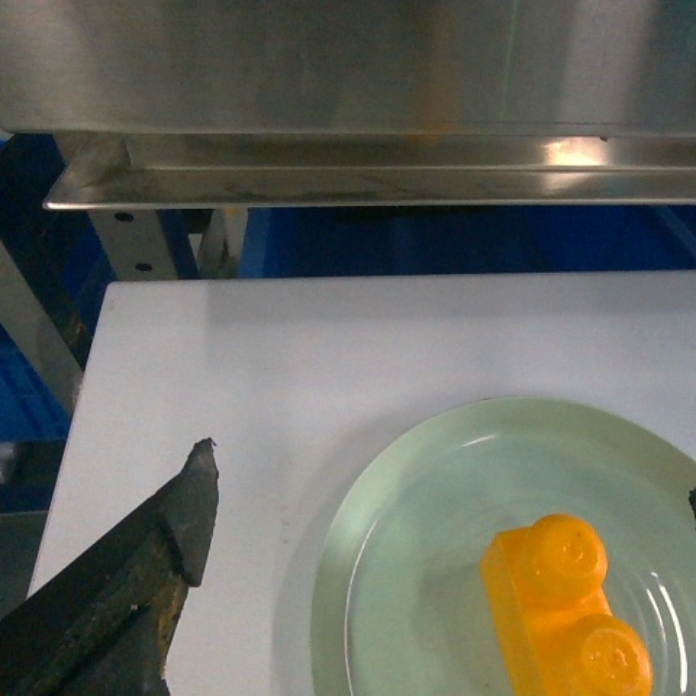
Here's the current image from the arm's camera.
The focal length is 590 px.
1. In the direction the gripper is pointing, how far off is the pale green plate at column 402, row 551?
Roughly 86 mm ahead of the tips.
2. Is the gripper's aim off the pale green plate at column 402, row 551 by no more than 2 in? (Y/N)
N
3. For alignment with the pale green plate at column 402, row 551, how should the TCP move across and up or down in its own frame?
Move 7 mm left and 114 mm down.
